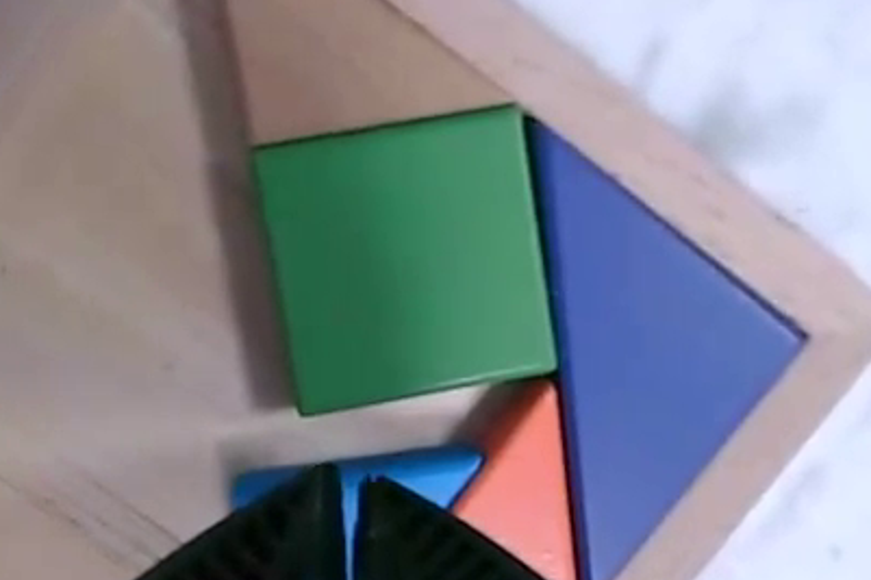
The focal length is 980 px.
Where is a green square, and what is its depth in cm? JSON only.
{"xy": [402, 224], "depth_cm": 12.4}
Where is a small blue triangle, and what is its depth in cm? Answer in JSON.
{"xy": [437, 474], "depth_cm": 13.1}
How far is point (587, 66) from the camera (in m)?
0.124
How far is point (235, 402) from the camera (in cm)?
13.4
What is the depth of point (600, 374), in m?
0.129
